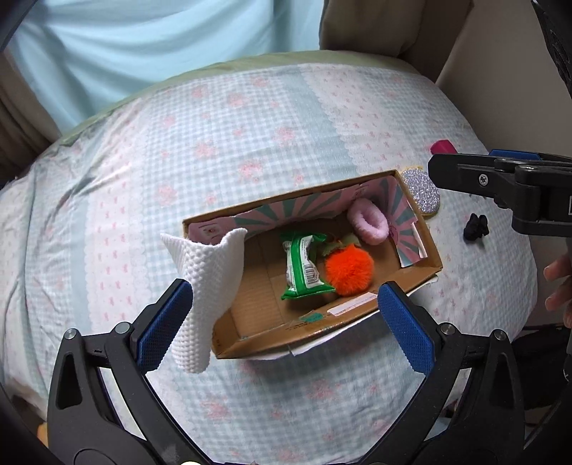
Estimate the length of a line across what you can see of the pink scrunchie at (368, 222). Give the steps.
Actual span ≈ 7.9 cm
Edge pixels: (352, 203), (385, 241)
Span in pixels = sqrt((385 - 352)^2 + (241 - 203)^2) = 50 px
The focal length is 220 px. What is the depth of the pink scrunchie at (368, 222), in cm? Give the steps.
Distance = focal length * actual span / span in pixels = 220 * 7.9 / 50 = 34.8 cm
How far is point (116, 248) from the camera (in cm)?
33.4
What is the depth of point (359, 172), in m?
0.415
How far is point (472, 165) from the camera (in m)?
0.074
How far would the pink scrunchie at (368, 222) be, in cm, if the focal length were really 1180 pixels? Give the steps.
Distance = focal length * actual span / span in pixels = 1180 * 7.9 / 50 = 186.4 cm
